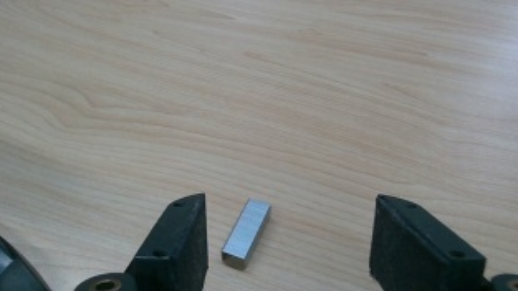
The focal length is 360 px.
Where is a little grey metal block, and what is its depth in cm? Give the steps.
Location: (250, 222)
Edges: (230, 265), (262, 202)
Size in pixels = √((262 − 230)² + (265 − 202)²) = 71 px
Actual size ≈ 3.7 cm
Depth = focal length × actual size ÷ size in pixels = 360 × 3.7 ÷ 71 = 18.8 cm
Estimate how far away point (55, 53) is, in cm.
29.9
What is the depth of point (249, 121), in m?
0.246
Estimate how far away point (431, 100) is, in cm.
26.3
